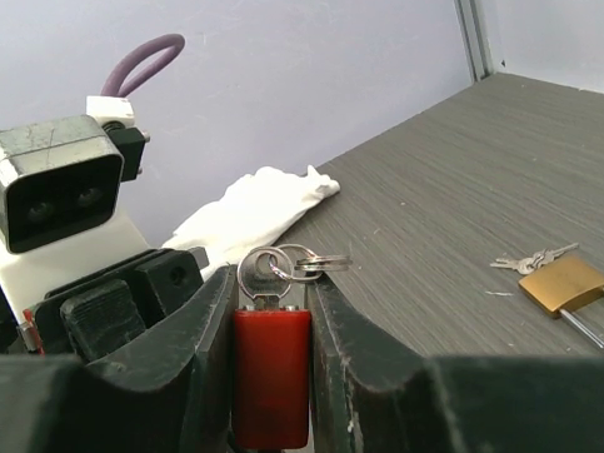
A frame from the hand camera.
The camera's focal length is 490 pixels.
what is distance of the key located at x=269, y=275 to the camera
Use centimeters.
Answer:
Close to 13.2 centimetres.
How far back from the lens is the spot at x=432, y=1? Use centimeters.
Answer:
That's 83.9 centimetres.
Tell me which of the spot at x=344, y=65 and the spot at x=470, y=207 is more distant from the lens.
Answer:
It's the spot at x=344, y=65.
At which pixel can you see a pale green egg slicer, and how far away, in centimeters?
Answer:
I can't find the pale green egg slicer in this picture.
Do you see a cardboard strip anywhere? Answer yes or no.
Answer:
No
